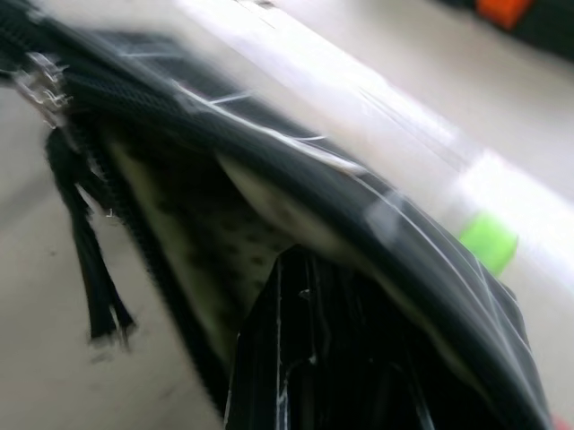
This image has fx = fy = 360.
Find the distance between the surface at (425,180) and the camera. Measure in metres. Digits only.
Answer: 0.198
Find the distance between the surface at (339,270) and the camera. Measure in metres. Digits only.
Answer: 0.068
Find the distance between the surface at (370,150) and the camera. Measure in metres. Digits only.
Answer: 0.202
